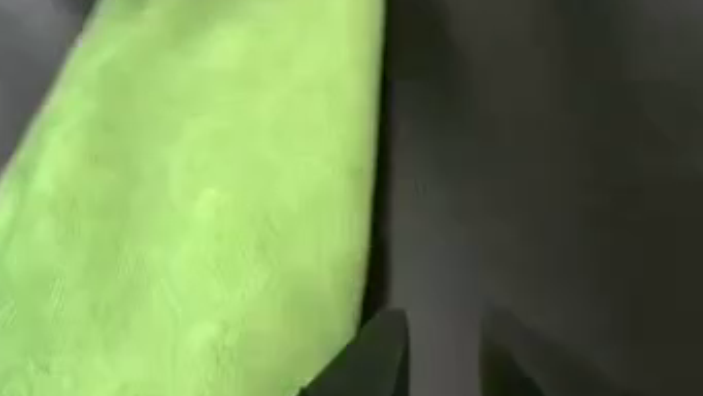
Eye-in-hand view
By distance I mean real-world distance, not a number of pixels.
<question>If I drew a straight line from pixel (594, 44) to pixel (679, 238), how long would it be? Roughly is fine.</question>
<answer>Around 0.08 metres.</answer>
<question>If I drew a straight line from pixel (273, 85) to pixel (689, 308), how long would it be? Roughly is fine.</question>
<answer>Around 0.15 metres.</answer>
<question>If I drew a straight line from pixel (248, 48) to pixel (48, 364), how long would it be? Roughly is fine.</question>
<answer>Around 0.13 metres.</answer>
